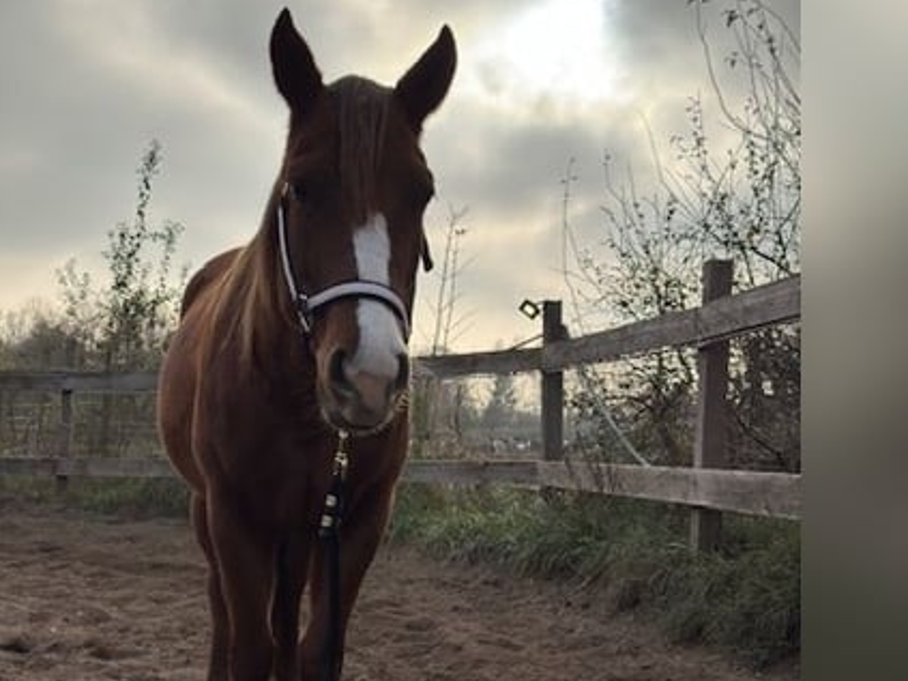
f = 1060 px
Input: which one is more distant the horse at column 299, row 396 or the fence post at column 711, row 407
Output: The fence post
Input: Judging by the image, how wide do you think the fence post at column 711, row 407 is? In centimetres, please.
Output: 11.4 centimetres
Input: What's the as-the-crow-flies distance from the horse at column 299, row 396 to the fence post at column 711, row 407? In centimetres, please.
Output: 230.8 centimetres
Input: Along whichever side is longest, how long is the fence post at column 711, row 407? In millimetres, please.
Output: 1179 millimetres
